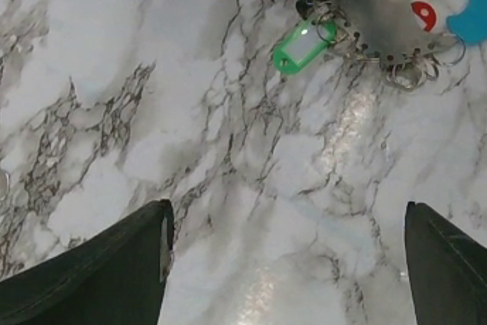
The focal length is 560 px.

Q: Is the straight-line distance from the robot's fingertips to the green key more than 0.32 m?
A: No
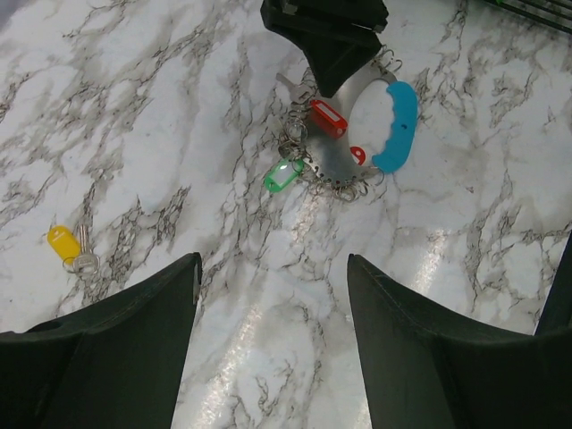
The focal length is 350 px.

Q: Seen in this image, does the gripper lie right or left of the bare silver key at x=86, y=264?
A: Right
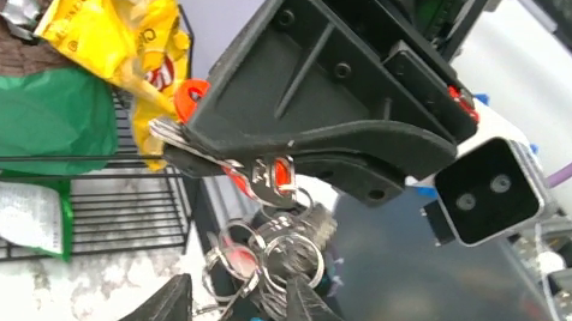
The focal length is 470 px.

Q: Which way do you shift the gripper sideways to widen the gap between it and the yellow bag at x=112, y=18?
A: Right
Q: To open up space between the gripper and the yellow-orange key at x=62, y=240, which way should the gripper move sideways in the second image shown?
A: Right
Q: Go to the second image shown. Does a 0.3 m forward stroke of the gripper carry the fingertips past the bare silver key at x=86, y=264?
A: Yes
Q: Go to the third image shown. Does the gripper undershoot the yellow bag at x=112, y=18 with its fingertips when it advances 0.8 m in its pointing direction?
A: No
